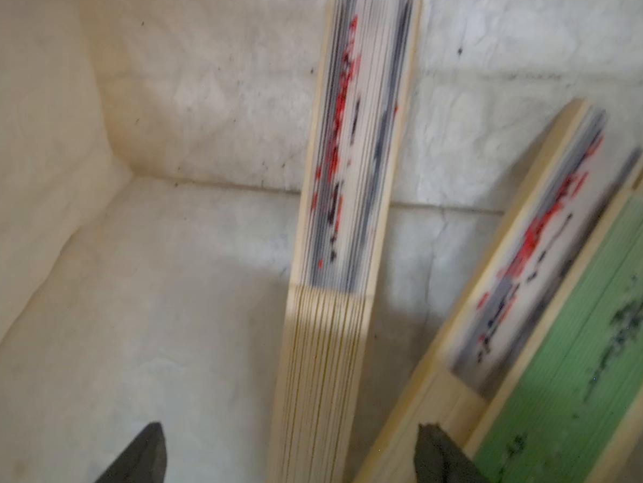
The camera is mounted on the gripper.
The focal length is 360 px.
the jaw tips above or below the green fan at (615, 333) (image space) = below
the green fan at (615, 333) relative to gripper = right by 9.4 centimeters, up by 1.5 centimeters and forward by 2.4 centimeters
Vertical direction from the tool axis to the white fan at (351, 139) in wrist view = up
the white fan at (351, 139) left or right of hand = right
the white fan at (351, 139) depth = 13.1 centimeters
